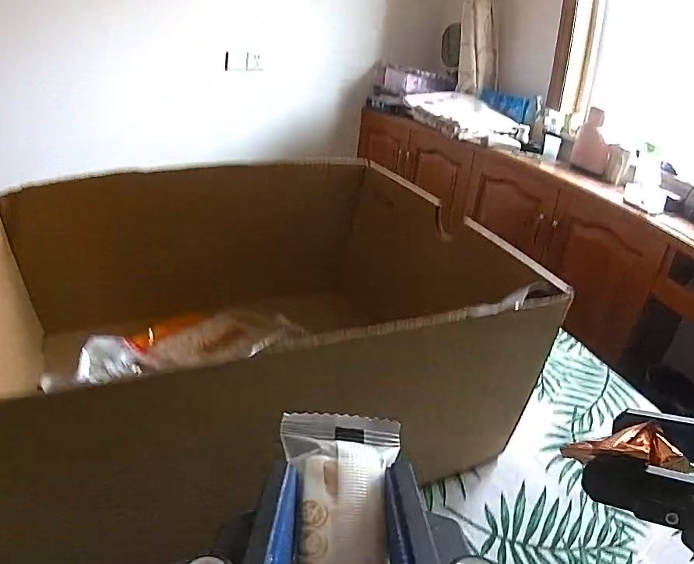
Q: Guess how far the cloth at 519,530 is from the lens.
A: 22.8 centimeters.
Q: Please give distance of the cloth at 519,530 from the white wrapped snack at 340,507.
A: 18.1 centimeters.
Q: depth from camera for pixel 65,414
A: 12.4 centimeters.
Q: Need to know the nearer one: the white wrapped snack at 340,507 or pixel 440,381.
A: The white wrapped snack at 340,507.
Q: I want the one farther from the camera, pixel 595,185 or pixel 336,106.
A: Pixel 336,106.
